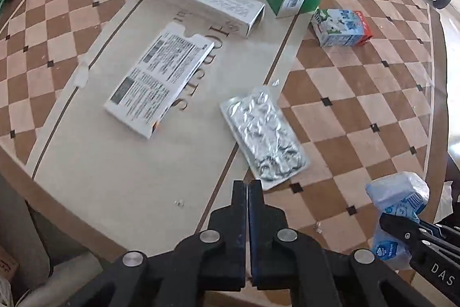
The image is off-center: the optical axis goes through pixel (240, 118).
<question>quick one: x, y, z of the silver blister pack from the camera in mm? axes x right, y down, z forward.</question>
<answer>(26, 25, 290)</answer>
